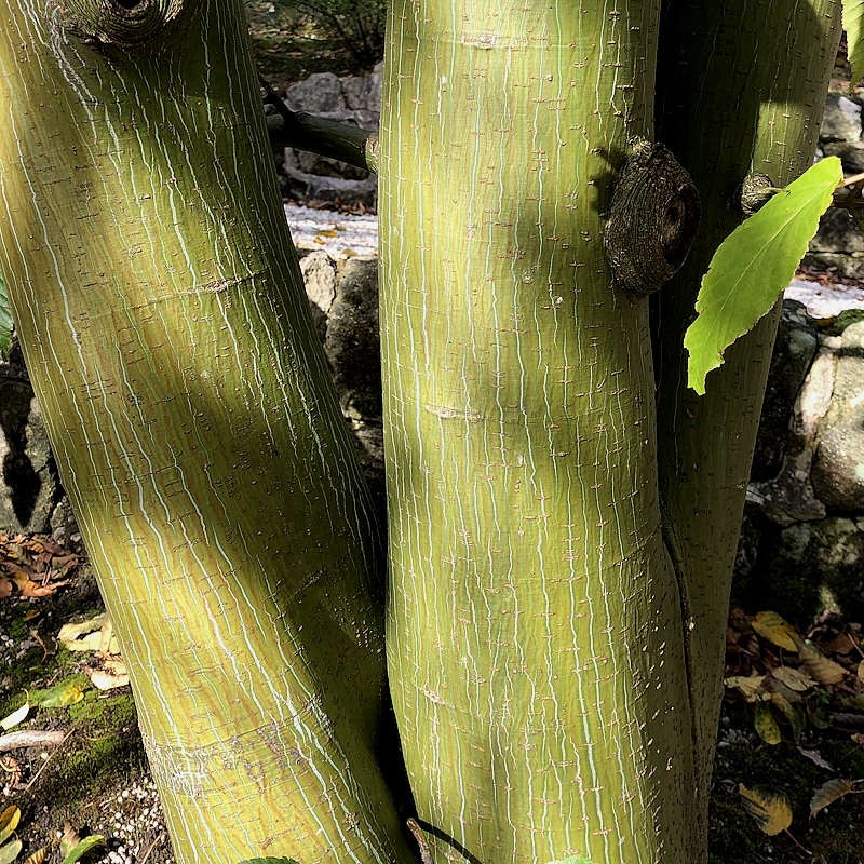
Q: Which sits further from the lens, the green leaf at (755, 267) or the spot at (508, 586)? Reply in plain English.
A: Looking at the spot at (508, 586) and the green leaf at (755, 267), the one further back is the spot at (508, 586).
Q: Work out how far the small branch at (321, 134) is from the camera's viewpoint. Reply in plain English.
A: The z-distance from the camera to the small branch at (321, 134) is 29.5 in.
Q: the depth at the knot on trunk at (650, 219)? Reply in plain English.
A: The distance between the lens and the knot on trunk at (650, 219) is 23.4 in.
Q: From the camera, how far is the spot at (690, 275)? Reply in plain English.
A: In this image, the depth of the spot at (690, 275) is roughly 26.9 in.
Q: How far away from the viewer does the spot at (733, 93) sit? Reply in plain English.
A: Seen from the camera, the spot at (733, 93) lies at a depth of 26.0 in.
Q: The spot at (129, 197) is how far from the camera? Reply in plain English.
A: From where the picture was taken, the spot at (129, 197) is about 23.8 in away.
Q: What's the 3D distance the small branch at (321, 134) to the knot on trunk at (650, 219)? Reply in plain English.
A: The actual distance between the small branch at (321, 134) and the knot on trunk at (650, 219) is close to 9.6 in.
